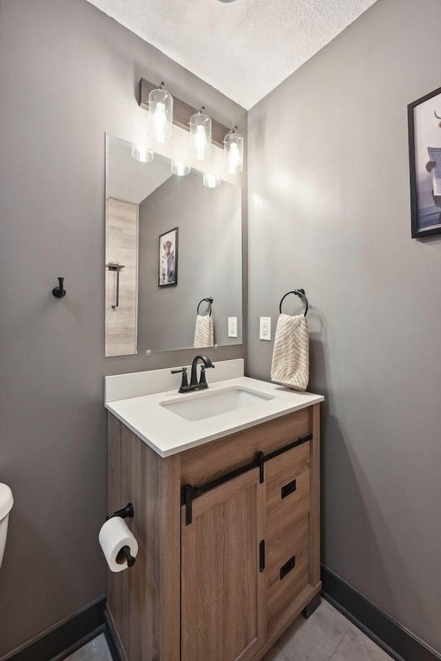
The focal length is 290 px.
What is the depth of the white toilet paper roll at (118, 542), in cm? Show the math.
Edge pixels: (108, 519), (131, 566)
Real size ≈ 15.3 cm
Apparent size = sqrt((131 - 108)^2 + (566 - 519)^2) = 52 px
Distance = focal length * real size / apparent size = 290 * 15.3 / 52 = 85.3 cm
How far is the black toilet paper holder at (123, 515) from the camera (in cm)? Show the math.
Edge pixels: (126, 504), (131, 567)
Real size ≈ 20.9 cm
Apparent size = sqrt((131 - 126)^2 + (567 - 504)^2) = 63 px
Distance = focal length * real size / apparent size = 290 * 20.9 / 63 = 96.2 cm
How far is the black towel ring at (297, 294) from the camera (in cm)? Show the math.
Edge pixels: (279, 304), (308, 304)
Real size ≈ 14.4 cm
Apparent size = 308 - 279 = 29 px
Distance = focal length * real size / apparent size = 290 * 14.4 / 29 = 144.0 cm
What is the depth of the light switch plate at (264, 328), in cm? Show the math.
Edge pixels: (265, 316), (265, 340)
Real size ≈ 13.6 cm
Apparent size = 340 - 316 = 24 px
Distance = focal length * real size / apparent size = 290 * 13.6 / 24 = 164.3 cm
